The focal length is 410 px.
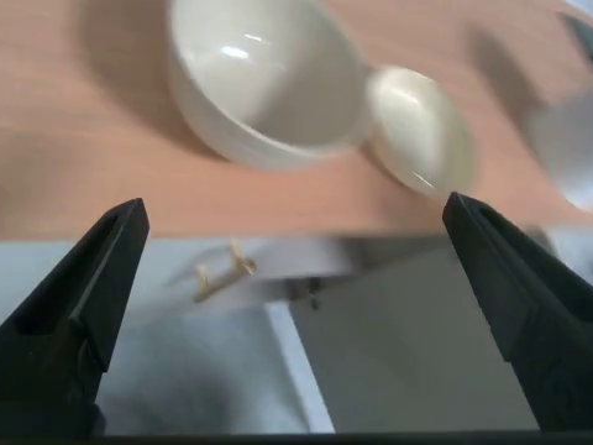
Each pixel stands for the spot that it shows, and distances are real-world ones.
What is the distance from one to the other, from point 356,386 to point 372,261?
29.3 cm

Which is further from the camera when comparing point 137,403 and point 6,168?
point 137,403

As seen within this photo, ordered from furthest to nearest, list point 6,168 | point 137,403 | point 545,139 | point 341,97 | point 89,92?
point 137,403
point 545,139
point 341,97
point 89,92
point 6,168

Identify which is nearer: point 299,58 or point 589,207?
point 299,58

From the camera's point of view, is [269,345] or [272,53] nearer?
[272,53]

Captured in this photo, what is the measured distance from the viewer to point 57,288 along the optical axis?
8.5 cm

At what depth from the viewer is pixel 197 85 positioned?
0.201 meters

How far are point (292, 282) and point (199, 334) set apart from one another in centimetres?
26.7

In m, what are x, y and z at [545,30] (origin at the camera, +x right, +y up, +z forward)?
(0.509, 0.394, 0.859)

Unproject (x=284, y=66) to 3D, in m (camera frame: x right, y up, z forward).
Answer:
(-0.010, 0.120, 0.310)

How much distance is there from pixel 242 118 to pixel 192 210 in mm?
93

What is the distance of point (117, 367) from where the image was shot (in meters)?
0.867

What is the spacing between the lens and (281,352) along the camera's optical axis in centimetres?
109.9

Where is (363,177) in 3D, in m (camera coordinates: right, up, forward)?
(0.057, 0.039, 0.352)

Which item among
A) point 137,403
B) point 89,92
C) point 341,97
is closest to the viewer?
point 89,92

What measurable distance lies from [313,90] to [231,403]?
898 millimetres

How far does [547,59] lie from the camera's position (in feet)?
2.640

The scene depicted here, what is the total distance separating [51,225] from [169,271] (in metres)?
0.232

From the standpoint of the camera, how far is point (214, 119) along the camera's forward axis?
0.211 metres

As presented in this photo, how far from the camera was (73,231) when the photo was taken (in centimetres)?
19.8

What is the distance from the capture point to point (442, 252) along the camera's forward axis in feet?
2.172

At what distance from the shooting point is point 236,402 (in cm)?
100.0

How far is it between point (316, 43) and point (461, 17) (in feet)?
1.587
